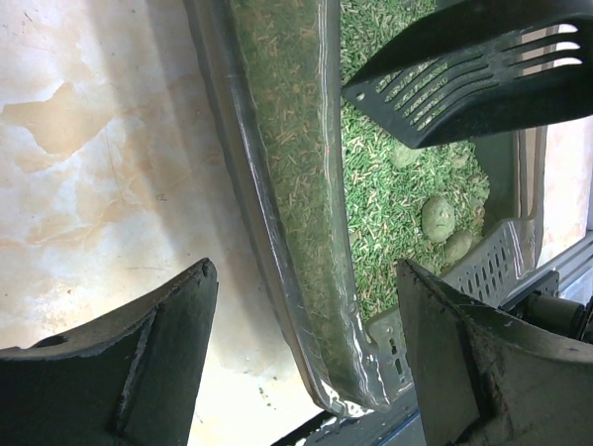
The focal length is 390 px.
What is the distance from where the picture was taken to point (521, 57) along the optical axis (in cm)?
19.1

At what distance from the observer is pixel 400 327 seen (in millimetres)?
248

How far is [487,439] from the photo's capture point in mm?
76

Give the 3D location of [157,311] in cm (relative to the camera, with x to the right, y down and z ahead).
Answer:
(-3.4, 2.2, 9.5)

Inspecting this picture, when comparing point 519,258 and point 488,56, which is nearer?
point 488,56

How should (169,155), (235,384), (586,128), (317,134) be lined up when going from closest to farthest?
(317,134) → (169,155) → (235,384) → (586,128)

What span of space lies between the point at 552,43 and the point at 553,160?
44.8 centimetres

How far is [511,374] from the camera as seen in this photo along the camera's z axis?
6.7 centimetres

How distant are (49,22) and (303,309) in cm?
17.7

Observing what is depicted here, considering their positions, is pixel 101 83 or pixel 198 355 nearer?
pixel 198 355

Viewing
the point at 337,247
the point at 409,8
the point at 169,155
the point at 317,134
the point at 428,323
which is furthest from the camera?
the point at 409,8

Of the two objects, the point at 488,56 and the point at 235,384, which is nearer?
the point at 488,56

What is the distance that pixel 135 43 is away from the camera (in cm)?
19.3

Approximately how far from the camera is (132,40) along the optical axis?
19.2cm

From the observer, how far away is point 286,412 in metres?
0.30

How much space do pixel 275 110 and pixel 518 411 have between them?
0.13 m

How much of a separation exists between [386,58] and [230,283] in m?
0.16

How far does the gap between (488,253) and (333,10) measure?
0.24 m

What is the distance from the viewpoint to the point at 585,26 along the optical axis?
0.496ft

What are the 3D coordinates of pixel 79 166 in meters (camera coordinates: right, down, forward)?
(-0.105, -0.027, 0.187)

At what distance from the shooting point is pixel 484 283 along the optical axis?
301 millimetres

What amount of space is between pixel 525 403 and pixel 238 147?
14.0 cm

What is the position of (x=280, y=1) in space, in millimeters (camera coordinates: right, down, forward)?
(-6, -81, 141)
